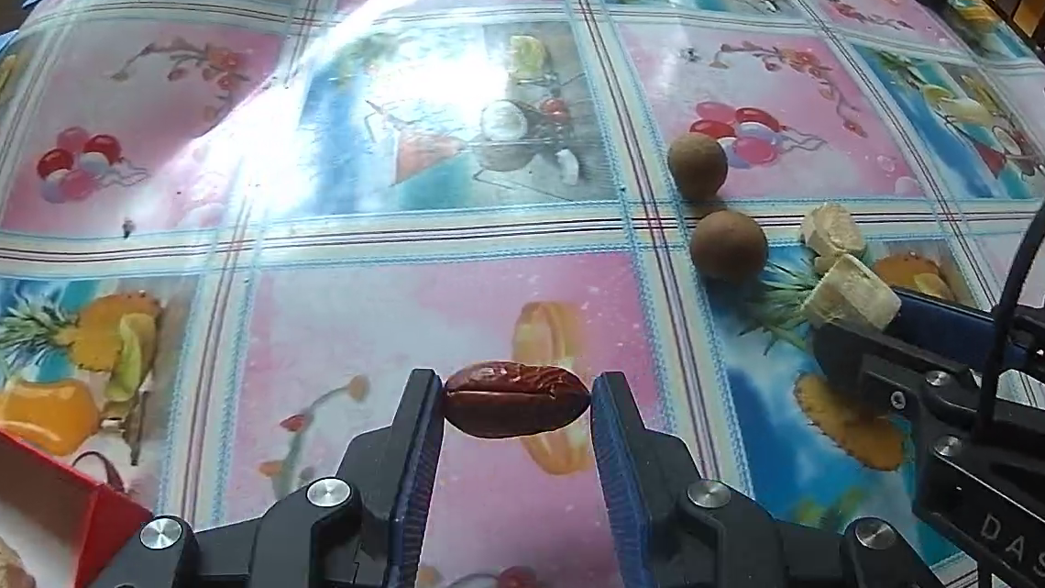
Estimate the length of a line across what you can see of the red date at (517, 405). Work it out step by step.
Actual span ≈ 1.6 cm
Endpoints: (517, 363), (517, 436)
Apparent span = 436 - 363 = 73 px
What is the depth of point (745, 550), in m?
0.065
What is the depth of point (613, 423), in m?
0.101
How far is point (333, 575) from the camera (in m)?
0.066
